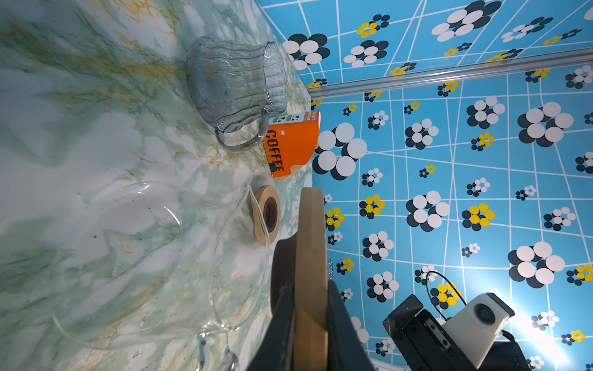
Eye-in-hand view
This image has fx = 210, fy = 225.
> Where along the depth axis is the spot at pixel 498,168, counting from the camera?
28.3 inches
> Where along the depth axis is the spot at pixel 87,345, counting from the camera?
5.8 inches
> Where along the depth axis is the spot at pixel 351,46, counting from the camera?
24.9 inches
